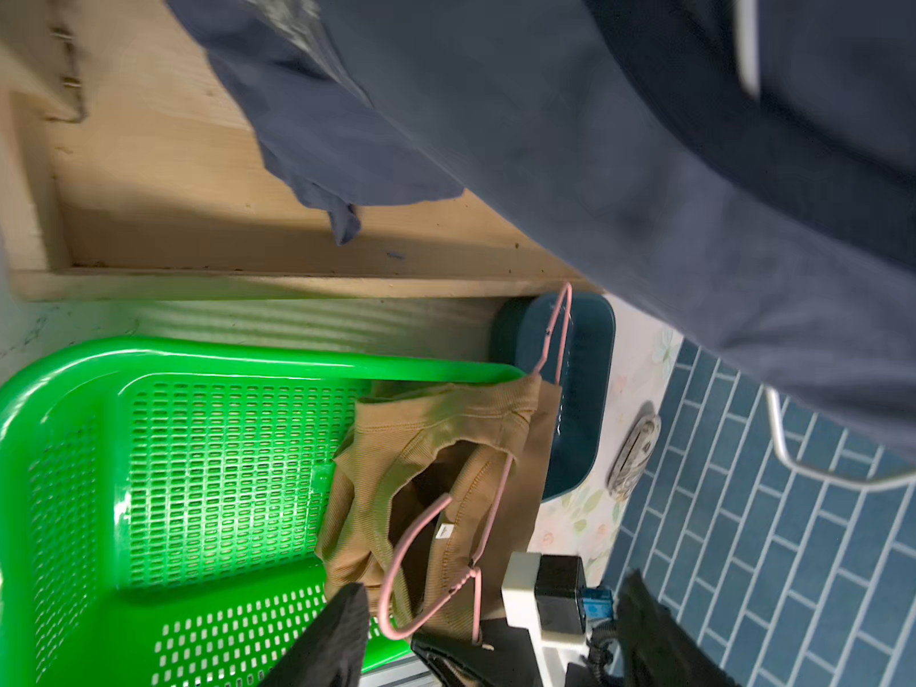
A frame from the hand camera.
[request] What distance lies between the green basket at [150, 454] and the tips of the gripper, in m? Number only.
[reply] 0.324
[request] Do you know how far the fingertips are from the tan cloth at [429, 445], in m? Number only.
[reply] 0.217
